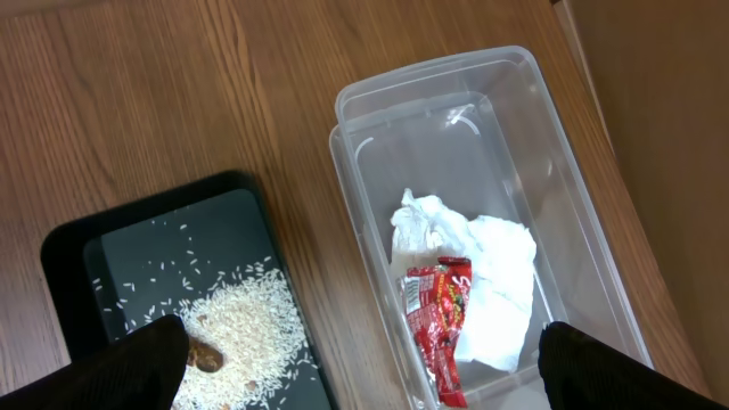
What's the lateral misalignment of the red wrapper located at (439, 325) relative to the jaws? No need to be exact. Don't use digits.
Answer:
Right by seven centimetres
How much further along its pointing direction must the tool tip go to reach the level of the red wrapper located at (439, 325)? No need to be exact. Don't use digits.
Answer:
Eighteen centimetres
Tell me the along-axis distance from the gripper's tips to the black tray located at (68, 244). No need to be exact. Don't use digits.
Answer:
Twenty-one centimetres
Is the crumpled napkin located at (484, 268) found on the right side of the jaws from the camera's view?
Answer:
Yep
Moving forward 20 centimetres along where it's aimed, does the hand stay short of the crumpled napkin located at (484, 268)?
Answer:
Yep
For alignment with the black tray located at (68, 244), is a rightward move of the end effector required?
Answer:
Nope
